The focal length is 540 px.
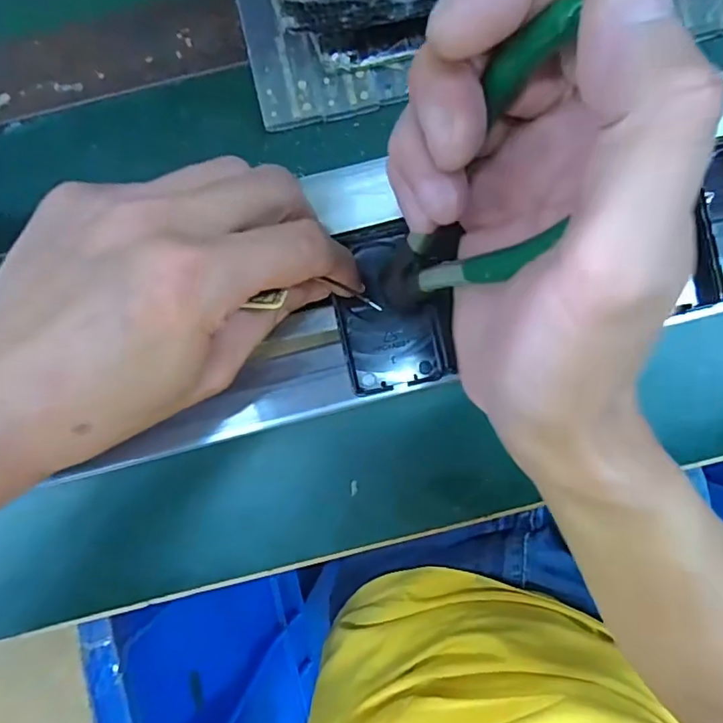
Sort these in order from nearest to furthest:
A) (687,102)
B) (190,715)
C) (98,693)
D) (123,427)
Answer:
(687,102) → (123,427) → (98,693) → (190,715)

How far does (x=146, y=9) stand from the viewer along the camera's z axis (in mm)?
335

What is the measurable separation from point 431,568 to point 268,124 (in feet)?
1.105

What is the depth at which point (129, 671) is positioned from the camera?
388 mm

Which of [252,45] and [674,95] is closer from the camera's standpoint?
[674,95]

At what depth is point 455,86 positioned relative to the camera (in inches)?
5.23

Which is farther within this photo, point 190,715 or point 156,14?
point 190,715

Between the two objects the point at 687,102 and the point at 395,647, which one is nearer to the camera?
the point at 687,102

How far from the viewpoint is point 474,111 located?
5.36 inches

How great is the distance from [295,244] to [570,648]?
324 millimetres

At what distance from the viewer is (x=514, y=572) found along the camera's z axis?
1.328 ft

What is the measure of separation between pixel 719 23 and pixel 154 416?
1.162 feet

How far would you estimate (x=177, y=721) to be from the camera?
0.434 m

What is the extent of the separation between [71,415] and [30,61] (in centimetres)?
26.9

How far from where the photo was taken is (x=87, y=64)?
340 mm

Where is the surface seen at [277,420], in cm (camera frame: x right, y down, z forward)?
(-3.9, 2.9, 27.7)

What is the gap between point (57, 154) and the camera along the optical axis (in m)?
0.341

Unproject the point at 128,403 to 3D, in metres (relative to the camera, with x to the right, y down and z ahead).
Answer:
(-0.072, 0.013, 0.184)

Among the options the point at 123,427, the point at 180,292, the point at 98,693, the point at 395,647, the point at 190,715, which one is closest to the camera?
the point at 180,292

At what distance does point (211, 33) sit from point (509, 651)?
17.21 inches

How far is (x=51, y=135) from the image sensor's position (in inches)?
13.47

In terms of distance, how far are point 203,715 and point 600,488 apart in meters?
0.449

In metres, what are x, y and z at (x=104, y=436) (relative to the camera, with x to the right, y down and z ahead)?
(-0.084, 0.025, 0.194)
